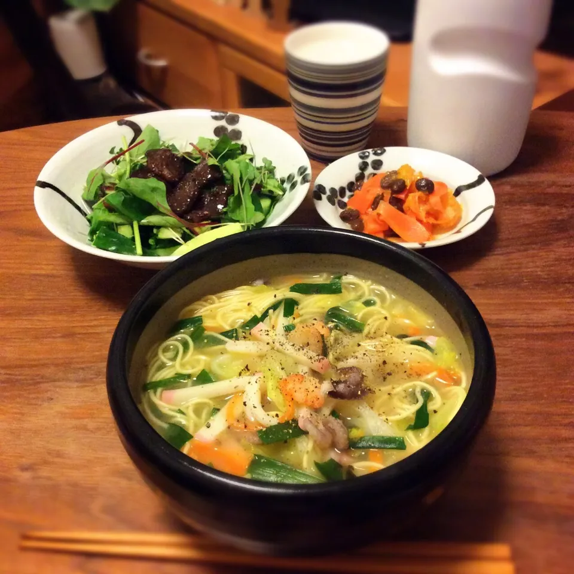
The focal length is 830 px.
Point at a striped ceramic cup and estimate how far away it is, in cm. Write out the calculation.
Pixel: (335, 84)
Endpoints: (329, 159), (340, 22)
Apparent size = √((340 - 329)² + (159 - 22)²) = 137 px
Physical size ≈ 10.1 cm
Distance = focal length × physical size / apparent size = 830 × 10.1 / 137 = 61.2 cm
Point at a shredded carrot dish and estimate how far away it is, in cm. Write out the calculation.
Pixel: (402, 206)
Endpoints: (347, 205), (461, 207)
Apparent size = √((461 - 347)² + (207 - 205)²) = 114 px
Physical size ≈ 7.6 cm
Distance = focal length × physical size / apparent size = 830 × 7.6 / 114 = 55.3 cm
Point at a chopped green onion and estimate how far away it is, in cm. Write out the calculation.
Pixel: (278, 472)
Endpoints: (249, 466), (323, 481)
Apparent size = √((323 - 249)² + (481 - 466)²) = 76 px
Physical size ≈ 3.5 cm
Distance = focal length × physical size / apparent size = 830 × 3.5 / 76 = 38.2 cm
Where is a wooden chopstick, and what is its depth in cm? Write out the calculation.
Pixel: (205, 541)
Endpoints: (22, 537), (510, 552)
Apparent size = √((510 - 22)² + (552 - 537)²) = 488 px
Physical size ≈ 22.3 cm
Distance = focal length × physical size / apparent size = 830 × 22.3 / 488 = 37.9 cm
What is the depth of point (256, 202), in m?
0.563
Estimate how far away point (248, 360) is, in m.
0.443
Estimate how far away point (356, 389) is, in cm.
41.2
